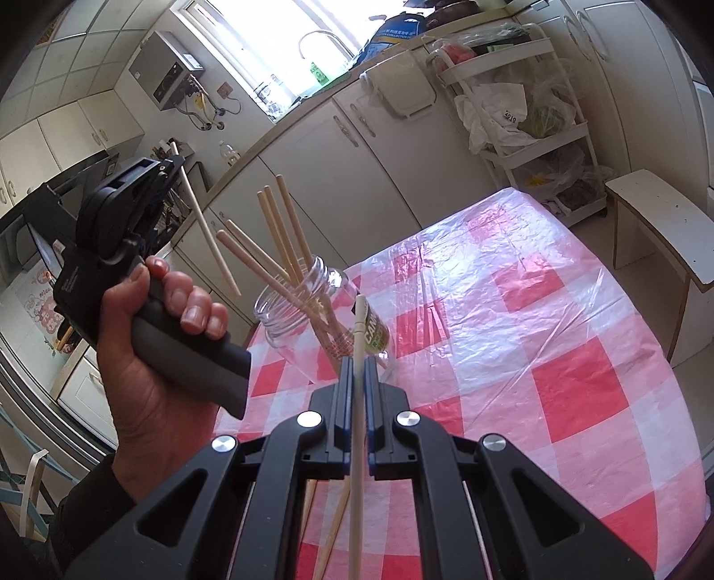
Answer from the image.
Looking at this photo, is the white trolley @ 535,134 or the red-and-white checked tablecloth @ 558,356 farther from where the picture was taken?
A) the red-and-white checked tablecloth
B) the white trolley
B

How far away does the surface at 399,346 sit from the point where this was shot?
A) 25.9cm
B) 52.6cm
A

Is the camera more than 200cm away from the surface at 360,140?
A) Yes
B) No
B

Of the surface at 545,129 and the surface at 288,116, which is a longer way from the camera?
A) the surface at 288,116
B) the surface at 545,129
A

From the camera's point of view, is the surface at 200,99 or the surface at 426,369 farther away?
A) the surface at 426,369
B) the surface at 200,99
B

Depth estimate for the surface at 143,378, please.
A) 33.7cm
B) 6.6cm
C) 19.5cm
D) 11.3cm
D

how far the red-and-white checked tablecloth @ 558,356 from the white trolley @ 535,134
A) 141.2cm
B) 73.3cm
B

